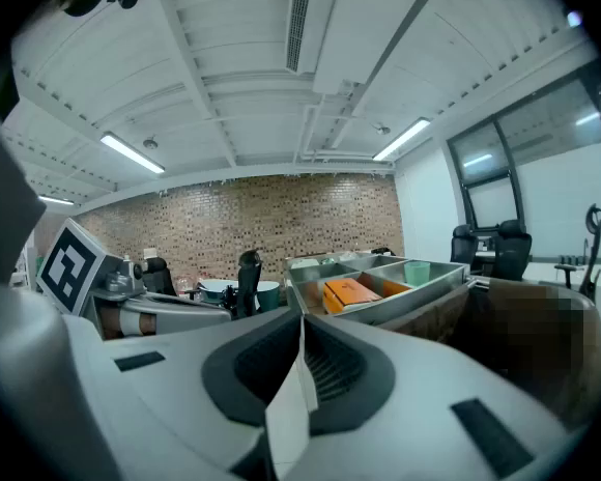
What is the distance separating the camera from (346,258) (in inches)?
34.13

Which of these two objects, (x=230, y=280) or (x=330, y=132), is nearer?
(x=330, y=132)

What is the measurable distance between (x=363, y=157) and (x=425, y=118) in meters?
1.329

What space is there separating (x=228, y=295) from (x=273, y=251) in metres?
1.191

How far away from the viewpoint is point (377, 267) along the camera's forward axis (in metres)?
0.472

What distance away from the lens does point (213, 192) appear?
265.0 cm

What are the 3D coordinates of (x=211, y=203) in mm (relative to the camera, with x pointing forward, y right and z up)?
(2651, -1670, 681)

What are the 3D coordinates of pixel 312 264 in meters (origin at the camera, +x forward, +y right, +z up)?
(0.733, 0.056, -0.116)

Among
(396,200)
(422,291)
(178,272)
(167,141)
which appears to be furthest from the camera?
(396,200)

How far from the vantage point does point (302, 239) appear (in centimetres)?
283.5

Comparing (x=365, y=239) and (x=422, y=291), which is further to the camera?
(x=365, y=239)

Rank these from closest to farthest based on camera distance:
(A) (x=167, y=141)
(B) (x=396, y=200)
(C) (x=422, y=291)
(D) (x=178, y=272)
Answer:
(C) (x=422, y=291), (A) (x=167, y=141), (D) (x=178, y=272), (B) (x=396, y=200)

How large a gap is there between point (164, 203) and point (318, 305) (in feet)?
11.845

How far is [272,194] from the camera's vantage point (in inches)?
109.30

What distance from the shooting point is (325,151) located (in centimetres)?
234.2

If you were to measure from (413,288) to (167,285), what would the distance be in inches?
97.34

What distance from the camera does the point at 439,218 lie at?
2.116m

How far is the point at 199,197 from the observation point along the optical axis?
102.95 inches

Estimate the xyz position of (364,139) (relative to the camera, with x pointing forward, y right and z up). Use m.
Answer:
(2.354, 1.144, 1.803)

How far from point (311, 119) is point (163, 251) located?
11.419 feet

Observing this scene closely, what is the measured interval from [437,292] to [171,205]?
12.273 feet

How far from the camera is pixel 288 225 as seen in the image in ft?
9.215

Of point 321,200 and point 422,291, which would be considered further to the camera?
point 321,200
